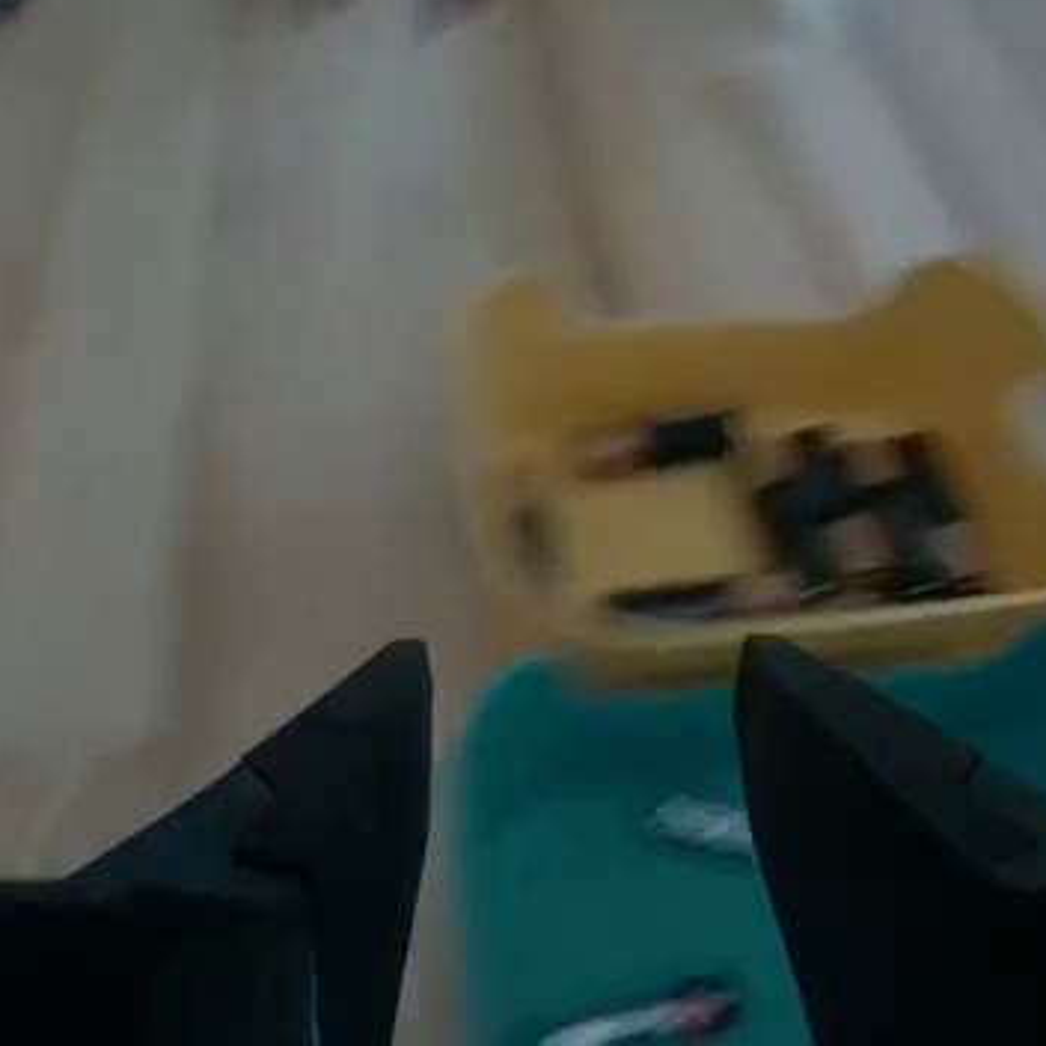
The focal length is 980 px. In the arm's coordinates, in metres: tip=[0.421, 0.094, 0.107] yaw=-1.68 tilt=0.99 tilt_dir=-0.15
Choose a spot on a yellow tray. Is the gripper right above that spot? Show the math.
Yellow tray: pixel (946, 364)
Spot straight below the gripper: (492, 933)
Gap right in the image ≈ 0.124 m
Gap up in the image ≈ 0.142 m
Image right, in the arm's axes = (cos(yaw), sin(yaw)) = (cos(-1.68), sin(-1.68)) = (-0.109, -0.994)
Image up, in the arm's axes = (-sin(yaw), cos(yaw)) = (0.994, -0.109)
Move = gap right × image right + gap up × image up = 0.124 × (-0.109, -0.994) + 0.142 × (0.994, -0.109) = (0.128, -0.139) m
New position = tip + move = (0.421, 0.094) + (0.128, -0.139) = (0.549, -0.045) m
Length of the move = √(0.128² + (-0.139)²) = 0.189 m
Lined up (within 0.02 m)? 0.189 ≥ 0.02, so no
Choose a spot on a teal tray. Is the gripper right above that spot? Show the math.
Teal tray: pixel (607, 916)
Spot straight below the gripper: (492, 933)
Gap right in the image ≈ 0.025 m
Gap up in the image ≈ 0.004 m
Image right, in the arm's axes = (cos(yaw), sin(yaw)) = (cos(-1.68), sin(-1.68)) = (-0.109, -0.994)
Image up, in the arm's axes = (-sin(yaw), cos(yaw)) = (0.994, -0.109)
Move = gap right × image right + gap up × image up = 0.025 × (-0.109, -0.994) + 0.004 × (0.994, -0.109) = (0.001, -0.025) m
New position = tip + move = (0.421, 0.094) + (0.001, -0.025) = (0.422, 0.069) m
Length of the move = √(0.001² + (-0.025)²) = 0.025 m
Lined up (within 0.02 m)? 0.025 ≥ 0.02, so no
